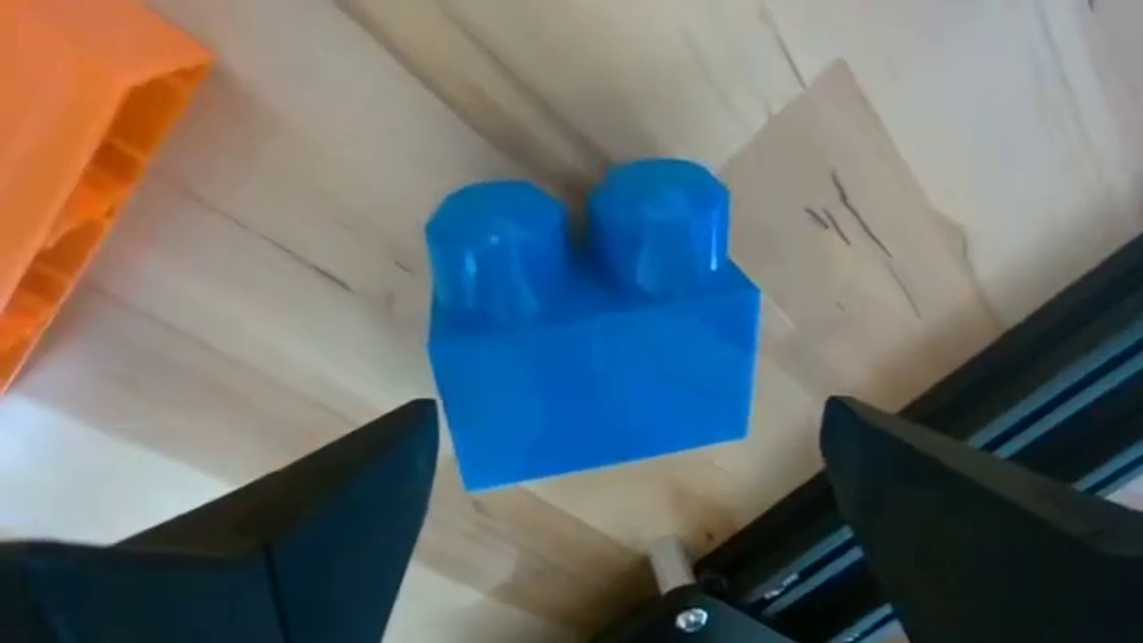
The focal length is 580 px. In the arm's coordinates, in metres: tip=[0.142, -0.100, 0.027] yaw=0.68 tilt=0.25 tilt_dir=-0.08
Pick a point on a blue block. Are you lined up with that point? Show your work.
Blue block: pixel (590, 340)
Going straight down, the gripper lands at: (627, 403)
Gap right in the image ≈ -0.007 m
Gap up in the image ≈ 0.016 m
Image right, in the arm's axes = (cos(yaw), sin(yaw)) = (cos(0.68), sin(0.68)) = (0.778, 0.629)
Image up, in the arm's axes = (-sin(yaw), cos(yaw)) = (-0.629, 0.778)
Move = gap right × image right + gap up × image up = -0.007 × (0.778, 0.629) + 0.016 × (-0.629, 0.778) = (-0.016, 0.008) m
Goal = tip + move = (0.142, -0.100) + (-0.016, 0.008) = (0.126, -0.092) m
Length of the move = √((-0.016)² + 0.008²) = 0.018 m
Lined up (within 0.02 m)? 0.018 < 0.02, so yes
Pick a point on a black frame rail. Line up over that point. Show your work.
Black frame rail: pixel (1001, 411)
Going straight down, the gripper lands at: (627, 403)
Gap right in the image ≈ 0.124 m
Gap up in the image ≈ -0.039 m
Image right, in the arm's axes = (cos(yaw), sin(yaw)) = (cos(0.68), sin(0.68)) = (0.778, 0.629)
Image up, in the arm's axes = (-sin(yaw), cos(yaw)) = (-0.629, 0.778)
Move = gap right × image right + gap up × image up = 0.124 × (0.778, 0.629) + (-0.039) × (-0.629, 0.778) = (0.121, 0.048) m
Goal = tip + move = (0.142, -0.100) + (0.121, 0.048) = (0.263, -0.052) m
Length of the move = √(0.121² + 0.048²) = 0.130 m
Lined up before moving (within 0.02 m)? 0.130 ≥ 0.02, so no
